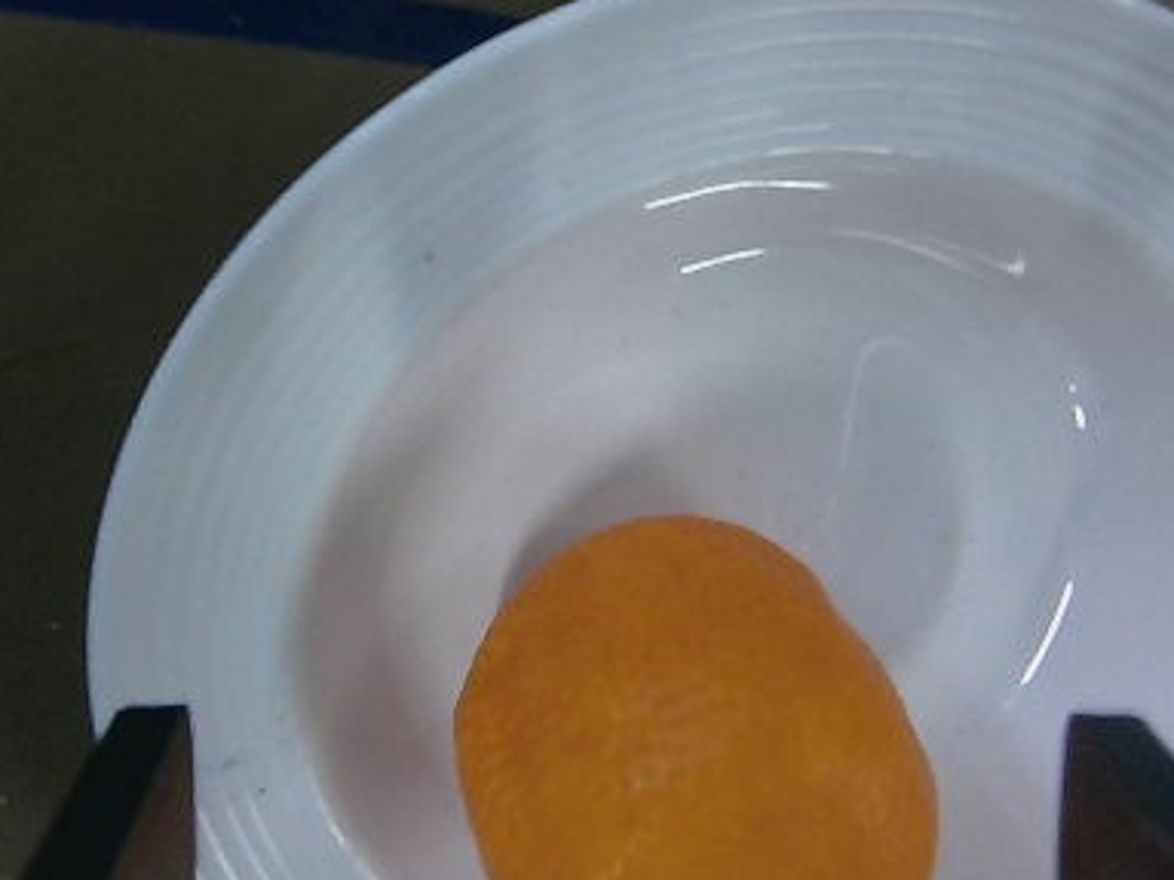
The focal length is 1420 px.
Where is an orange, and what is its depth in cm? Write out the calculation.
Pixel: (694, 768)
Edges: (458, 749), (921, 749)
Apparent span = 921 − 458 = 463 px
Actual span ≈ 6.7 cm
Depth = focal length × actual span / apparent span = 1420 × 6.7 / 463 = 20.5 cm
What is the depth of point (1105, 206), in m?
0.20
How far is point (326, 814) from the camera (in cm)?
22.8
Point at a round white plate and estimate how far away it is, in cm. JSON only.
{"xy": [933, 265], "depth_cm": 21.5}
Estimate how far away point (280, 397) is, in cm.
19.4
